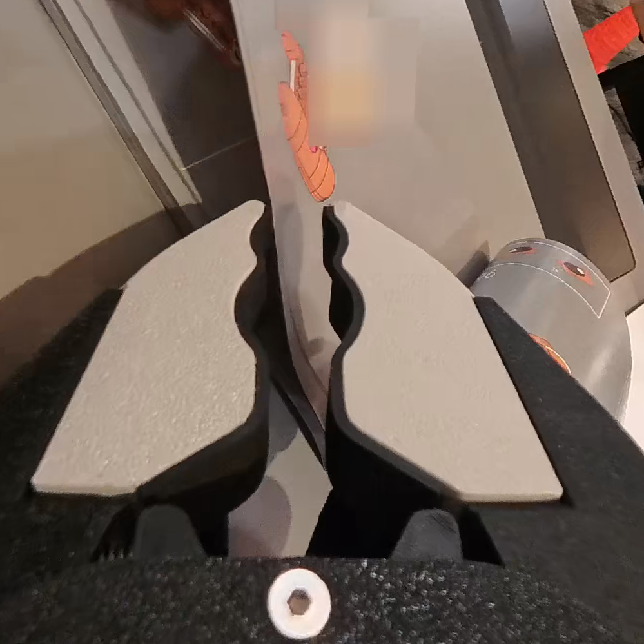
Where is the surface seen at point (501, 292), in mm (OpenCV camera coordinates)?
(65, -13, 190)

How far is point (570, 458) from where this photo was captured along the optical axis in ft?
0.24

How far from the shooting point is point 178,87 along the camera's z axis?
143mm

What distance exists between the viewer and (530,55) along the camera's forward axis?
33.4 cm

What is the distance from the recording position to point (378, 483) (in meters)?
0.07

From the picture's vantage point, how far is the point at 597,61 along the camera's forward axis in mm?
2771

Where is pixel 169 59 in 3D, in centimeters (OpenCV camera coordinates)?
(-4.5, -7.9, 14.2)

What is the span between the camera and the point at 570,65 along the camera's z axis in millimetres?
380

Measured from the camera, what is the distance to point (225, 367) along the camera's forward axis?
0.08 m

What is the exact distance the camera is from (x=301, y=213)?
15.7 cm

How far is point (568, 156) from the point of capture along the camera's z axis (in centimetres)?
34.1

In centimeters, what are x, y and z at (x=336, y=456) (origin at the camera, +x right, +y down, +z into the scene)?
(0.2, 1.8, 7.9)

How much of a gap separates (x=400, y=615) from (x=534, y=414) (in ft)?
0.12
